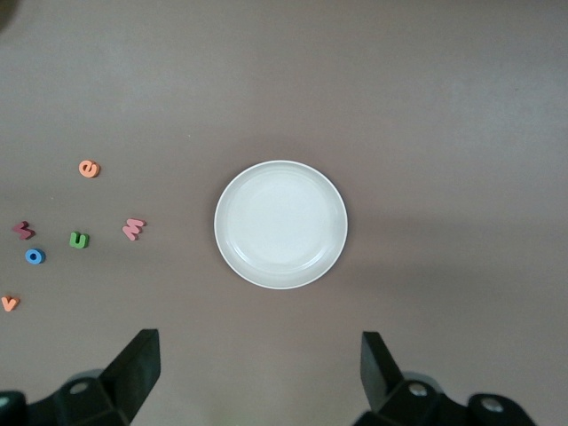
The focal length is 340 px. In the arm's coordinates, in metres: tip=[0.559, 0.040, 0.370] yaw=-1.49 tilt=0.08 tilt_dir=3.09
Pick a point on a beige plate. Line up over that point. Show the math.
Beige plate: at (281, 224)
Where the gripper would land: (279, 206)
Offset right in the picture ≈ 0.004 m
Offset up in the picture ≈ -0.028 m
Picture right, in the arm's axes = (cos(yaw), sin(yaw)) = (cos(-1.49), sin(-1.49)) = (0.081, -0.997)
Picture up, in the arm's axes = (-sin(yaw), cos(yaw)) = (0.997, 0.081)
Move = offset right × picture right + offset up × picture up = 0.004 × (0.081, -0.997) + (-0.028) × (0.997, 0.081) = (-0.028, -0.006) m
Goal = tip + move = (0.559, 0.040) + (-0.028, -0.006) = (0.531, 0.034) m
Length of the move = √((-0.028)² + (-0.006)²) = 0.029 m
Lined up to begin with (within 0.02 m)? 0.029 ≥ 0.02, so no
